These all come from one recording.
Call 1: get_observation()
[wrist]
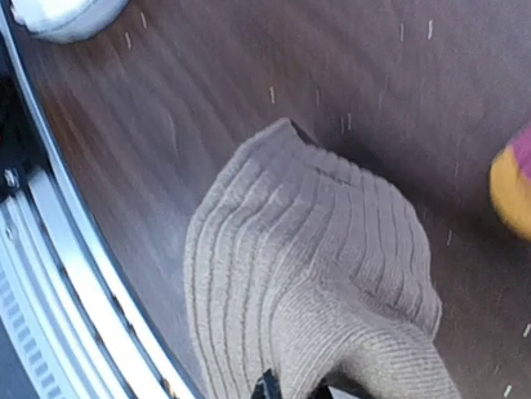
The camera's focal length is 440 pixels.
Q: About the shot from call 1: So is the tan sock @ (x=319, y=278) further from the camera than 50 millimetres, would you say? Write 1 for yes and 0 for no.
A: 1
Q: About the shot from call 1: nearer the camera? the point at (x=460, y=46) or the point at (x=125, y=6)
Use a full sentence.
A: In the depth comparison of the point at (x=460, y=46) and the point at (x=125, y=6), the closer one is the point at (x=460, y=46).
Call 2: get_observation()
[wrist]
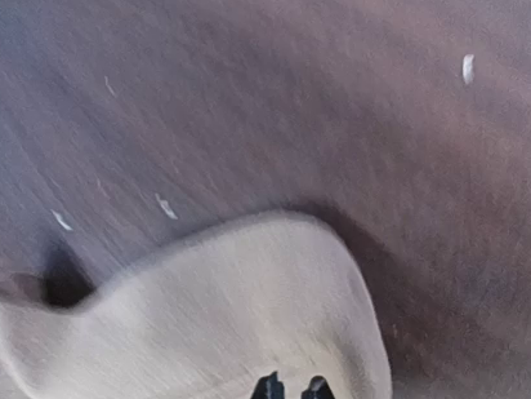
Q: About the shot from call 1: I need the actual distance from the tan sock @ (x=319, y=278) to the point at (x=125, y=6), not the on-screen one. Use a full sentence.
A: The distance of the tan sock @ (x=319, y=278) from the point at (x=125, y=6) is about 342 millimetres.
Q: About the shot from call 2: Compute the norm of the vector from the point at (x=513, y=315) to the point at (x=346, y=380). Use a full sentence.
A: A string stretched from the point at (x=513, y=315) to the point at (x=346, y=380) would measure 58 millimetres.
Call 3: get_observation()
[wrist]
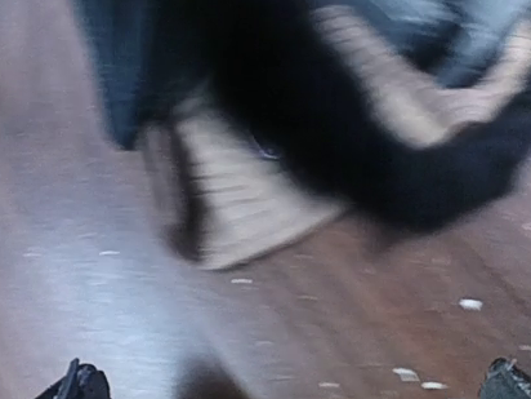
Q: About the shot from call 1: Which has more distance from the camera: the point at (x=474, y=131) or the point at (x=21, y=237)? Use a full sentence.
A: Between the point at (x=21, y=237) and the point at (x=474, y=131), the greater distance from the camera belongs to the point at (x=21, y=237).
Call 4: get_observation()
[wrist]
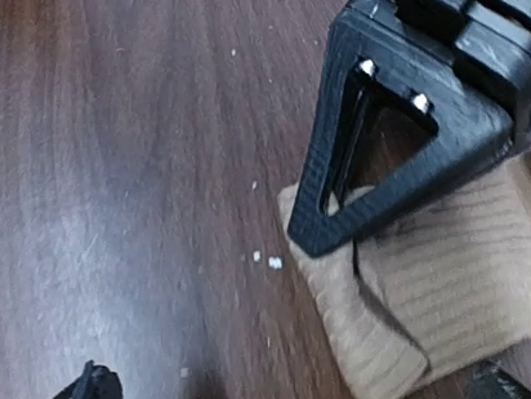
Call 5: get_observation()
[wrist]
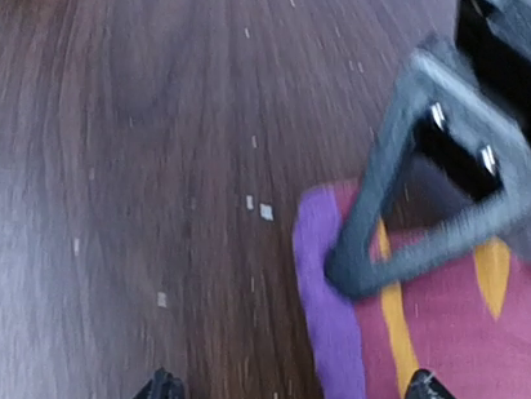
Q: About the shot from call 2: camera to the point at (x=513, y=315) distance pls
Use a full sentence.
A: The camera sees the point at (x=513, y=315) at a depth of 121 millimetres.
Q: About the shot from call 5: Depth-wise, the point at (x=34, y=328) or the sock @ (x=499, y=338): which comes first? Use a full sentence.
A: From the camera's viewpoint, the closer of the point at (x=34, y=328) and the sock @ (x=499, y=338) is the point at (x=34, y=328).
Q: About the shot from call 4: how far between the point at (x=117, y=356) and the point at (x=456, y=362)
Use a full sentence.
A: From the point at (x=117, y=356) to the point at (x=456, y=362) it is 124 millimetres.
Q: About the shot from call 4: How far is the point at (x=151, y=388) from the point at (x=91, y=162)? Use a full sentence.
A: A straight line from the point at (x=151, y=388) to the point at (x=91, y=162) would be 93 millimetres long.
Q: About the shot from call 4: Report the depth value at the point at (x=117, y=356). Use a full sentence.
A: From where the picture was taken, the point at (x=117, y=356) is about 143 millimetres away.
